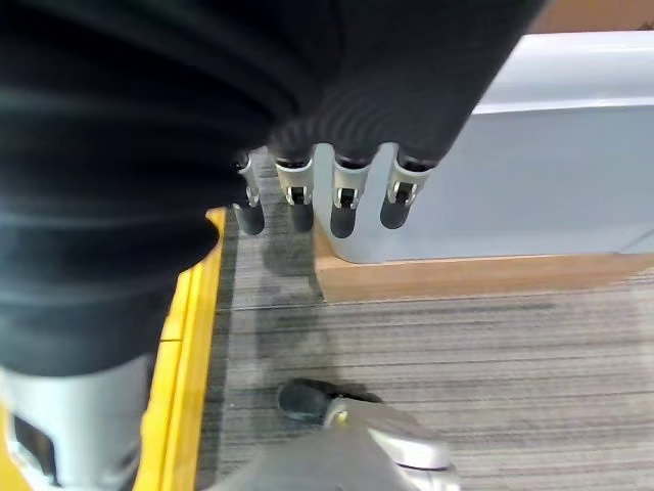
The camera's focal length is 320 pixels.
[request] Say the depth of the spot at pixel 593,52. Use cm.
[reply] 16.8
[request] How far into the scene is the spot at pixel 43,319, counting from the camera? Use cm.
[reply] 5.8
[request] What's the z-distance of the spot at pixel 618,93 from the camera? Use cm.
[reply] 18.2
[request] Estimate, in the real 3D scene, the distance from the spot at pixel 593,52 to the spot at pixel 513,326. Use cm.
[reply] 53.0
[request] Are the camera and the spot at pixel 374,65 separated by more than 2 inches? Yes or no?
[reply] yes
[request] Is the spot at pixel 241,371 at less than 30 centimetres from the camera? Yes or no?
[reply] no
